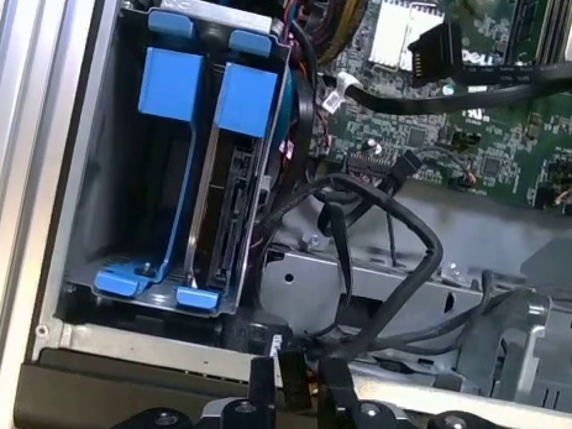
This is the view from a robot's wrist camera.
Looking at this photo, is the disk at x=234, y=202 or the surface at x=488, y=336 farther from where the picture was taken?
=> The surface at x=488, y=336 is farther.
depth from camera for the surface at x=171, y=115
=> The depth is 19 centimeters.
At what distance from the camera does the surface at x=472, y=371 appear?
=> It's about 25 centimeters away.
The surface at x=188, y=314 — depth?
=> That's 20 centimeters.
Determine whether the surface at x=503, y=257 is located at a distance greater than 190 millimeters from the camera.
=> Yep.
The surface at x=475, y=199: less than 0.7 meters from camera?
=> Yep.
